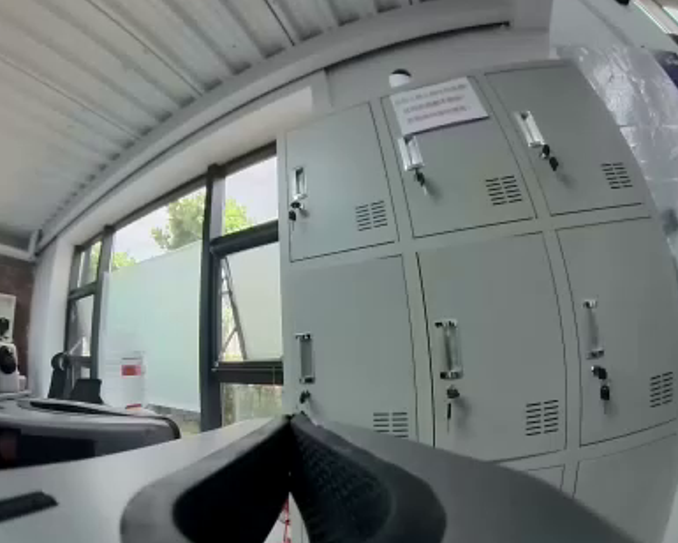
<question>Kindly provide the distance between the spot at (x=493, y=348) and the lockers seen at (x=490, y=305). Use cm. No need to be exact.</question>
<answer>~8 cm</answer>
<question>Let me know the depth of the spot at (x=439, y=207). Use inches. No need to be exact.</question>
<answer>~22 in</answer>
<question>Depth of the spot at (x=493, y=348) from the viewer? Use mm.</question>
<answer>~460 mm</answer>
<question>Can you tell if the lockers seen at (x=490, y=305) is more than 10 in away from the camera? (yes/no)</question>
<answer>yes</answer>
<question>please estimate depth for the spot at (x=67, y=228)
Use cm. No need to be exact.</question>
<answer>~221 cm</answer>
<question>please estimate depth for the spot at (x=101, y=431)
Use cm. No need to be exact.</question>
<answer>~8 cm</answer>
